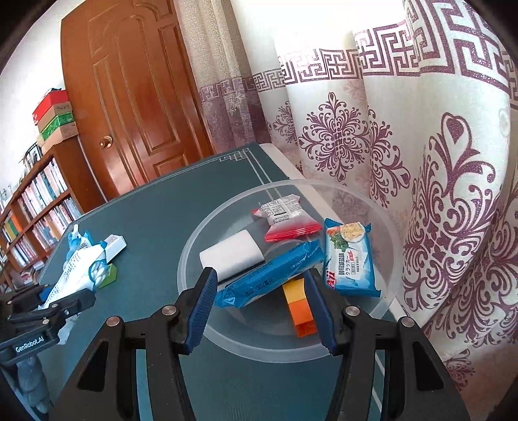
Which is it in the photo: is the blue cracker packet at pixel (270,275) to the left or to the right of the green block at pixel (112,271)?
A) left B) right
B
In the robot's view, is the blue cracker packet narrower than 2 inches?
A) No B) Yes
B
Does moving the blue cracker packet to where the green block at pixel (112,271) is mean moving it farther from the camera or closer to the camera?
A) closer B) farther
B
